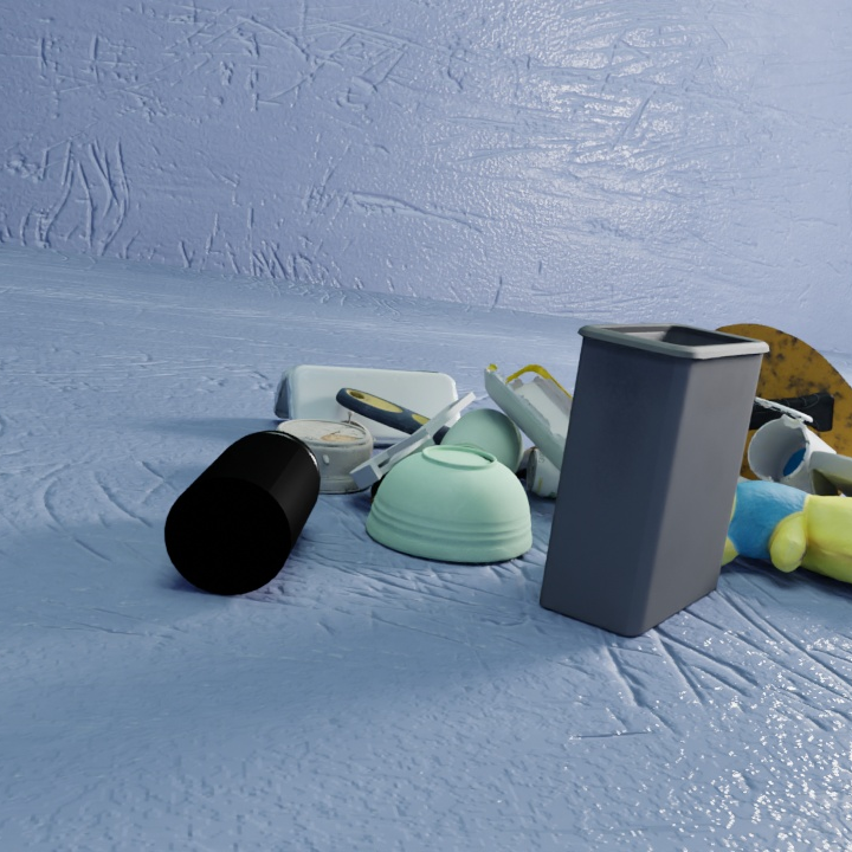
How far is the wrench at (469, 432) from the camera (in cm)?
121.0
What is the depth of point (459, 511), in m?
0.927
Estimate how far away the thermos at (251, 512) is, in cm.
84.8
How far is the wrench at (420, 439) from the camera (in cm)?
112.0
